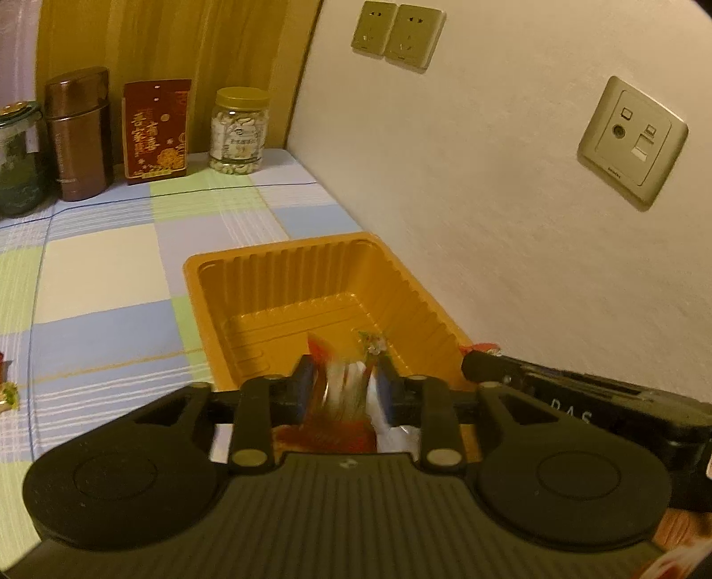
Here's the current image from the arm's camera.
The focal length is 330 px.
Q: is the point at 459,127 behind the point at 162,156 depth-wise
Answer yes or no.
A: No
Q: What is the Euclidean distance between the point at 459,127 and the point at 329,344? Report lengths in metres. Reply in plain English.
A: I'd say 0.273 m.
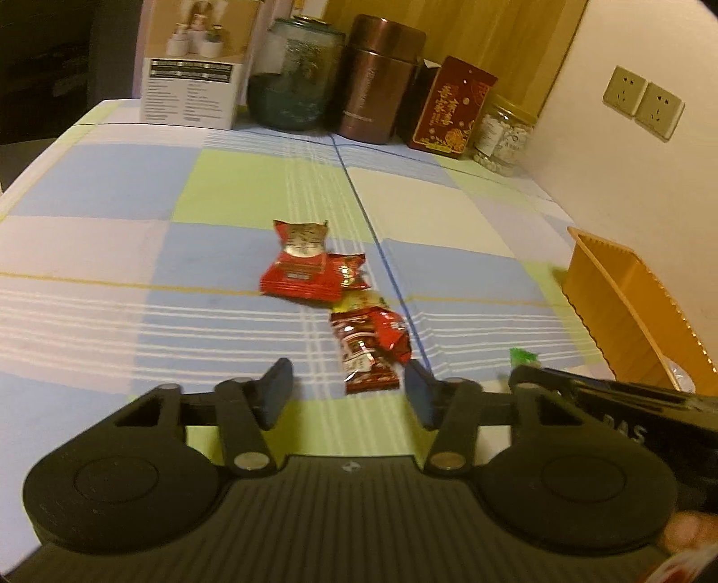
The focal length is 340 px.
Q: is the point at 340,36 behind the point at 82,289 depth-wise
Answer yes or no.
A: Yes
Q: What is the Euclidean distance between the point at 82,289 and the point at 418,32? Report lengths in metres. Reply in plain English.
A: I'd say 0.491 m.
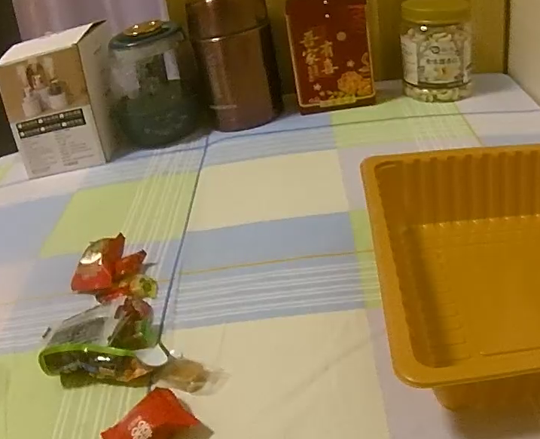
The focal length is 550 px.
Q: is the point at 206,311 behind the point at 61,192 depth-wise
Answer yes or no.
A: No
Q: What is the Euclidean distance between the point at 276,435 and the point at 125,415? Report lengths in metres. Reply in plain English.
A: I'd say 0.106 m.
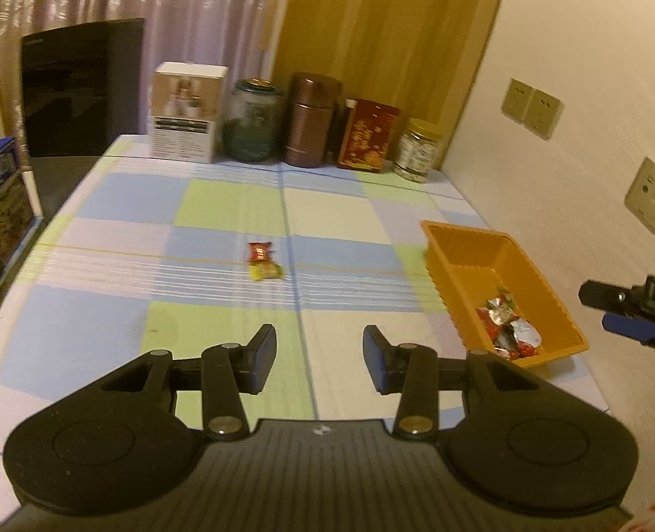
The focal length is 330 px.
Q: is the point at 93,264 behind the point at 313,159 depth-wise
Answer yes or no.
A: No
Q: What is the Euclidean distance between the point at 425,110 and the point at 313,159? Report lengths in metres. Reply in plain English.
A: I'd say 0.333 m.
